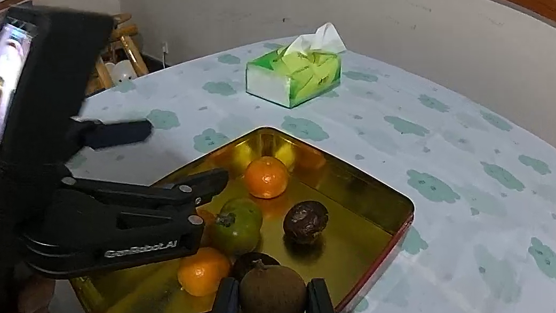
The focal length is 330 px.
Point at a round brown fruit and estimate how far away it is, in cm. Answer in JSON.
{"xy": [273, 297], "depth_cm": 10.8}
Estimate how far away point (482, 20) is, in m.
0.57
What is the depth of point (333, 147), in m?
0.39
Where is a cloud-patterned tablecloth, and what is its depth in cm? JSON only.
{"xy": [513, 242], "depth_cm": 27.8}
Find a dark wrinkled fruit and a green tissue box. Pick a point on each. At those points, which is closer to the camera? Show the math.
Dark wrinkled fruit: at (305, 219), depth ~ 26.8 cm
Green tissue box: at (295, 76), depth ~ 44.0 cm
Compare the depths: 26.8 < 44.0
Closer: dark wrinkled fruit
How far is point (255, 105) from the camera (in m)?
0.47
